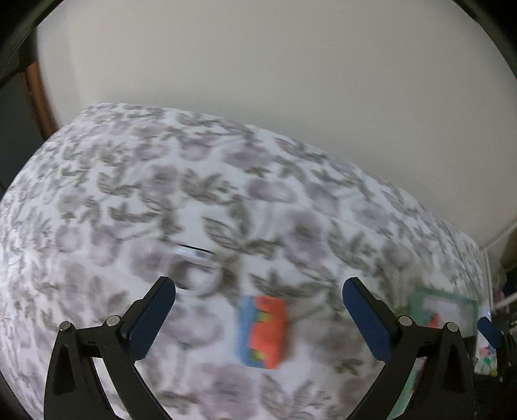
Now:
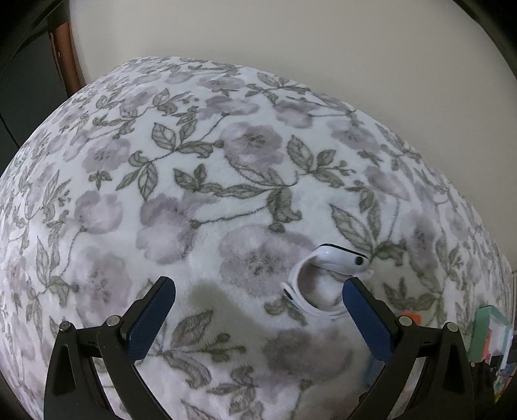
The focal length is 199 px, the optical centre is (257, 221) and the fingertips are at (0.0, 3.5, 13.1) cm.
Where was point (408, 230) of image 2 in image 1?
[284, 227]
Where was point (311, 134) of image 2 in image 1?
[203, 164]
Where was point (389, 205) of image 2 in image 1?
[262, 210]
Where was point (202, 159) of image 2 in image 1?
[125, 198]
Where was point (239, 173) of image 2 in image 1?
[146, 204]
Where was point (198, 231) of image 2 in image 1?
[120, 245]
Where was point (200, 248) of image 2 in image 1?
[120, 255]
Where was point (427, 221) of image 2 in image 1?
[311, 217]
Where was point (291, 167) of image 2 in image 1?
[179, 194]
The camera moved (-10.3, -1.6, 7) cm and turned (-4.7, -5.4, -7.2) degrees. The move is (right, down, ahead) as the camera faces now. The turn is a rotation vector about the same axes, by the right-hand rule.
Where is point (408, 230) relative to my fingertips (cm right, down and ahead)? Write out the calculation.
In image 1: (284, 227)
Lens distortion: too large to triangulate
Depth by eye ≈ 16.5 cm
Right of the camera ≈ 15.9 cm
Down from the camera ≈ 0.9 cm
Offset = (right, down, depth) - fingertips = (15.9, 0.9, 16.5) - (0.0, 3.5, 13.1) = (15.9, -2.6, 3.4) cm
If I closed now, would that point be between the fingertips? no
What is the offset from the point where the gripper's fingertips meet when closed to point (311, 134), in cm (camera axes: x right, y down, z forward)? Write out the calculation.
In image 1: (203, 164)
Lens distortion: too large to triangulate
Depth by eye ≈ 20.9 cm
Right of the camera ≈ 6.2 cm
Down from the camera ≈ -10.1 cm
Offset = (right, down, depth) - fingertips = (6.2, -10.1, 20.9) - (0.0, 3.5, 13.1) = (6.2, -13.6, 7.8) cm
If I closed now, would that point be between the fingertips? no
